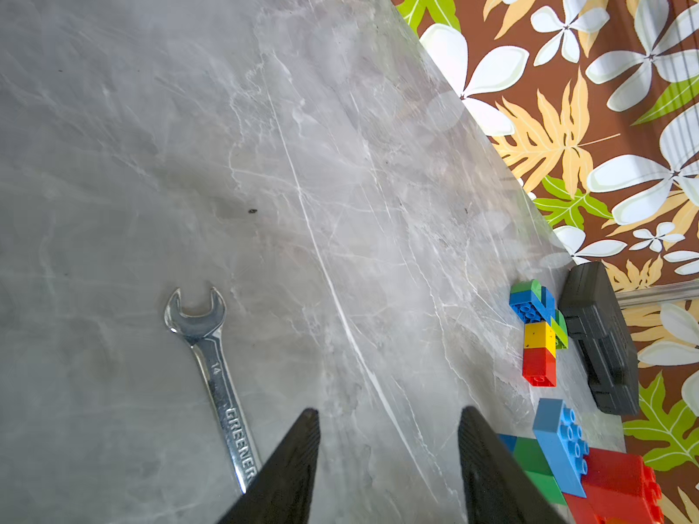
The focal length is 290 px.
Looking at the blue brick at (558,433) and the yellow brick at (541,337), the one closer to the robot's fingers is the blue brick.
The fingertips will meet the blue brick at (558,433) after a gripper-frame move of 12.8 cm to the right, 12.2 cm down and 8.0 cm forward.
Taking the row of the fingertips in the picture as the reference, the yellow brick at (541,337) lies above it.
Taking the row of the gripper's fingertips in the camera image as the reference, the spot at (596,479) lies below it.
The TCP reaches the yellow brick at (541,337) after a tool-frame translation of 21.7 cm to the right, 19.4 cm down and 26.5 cm forward.
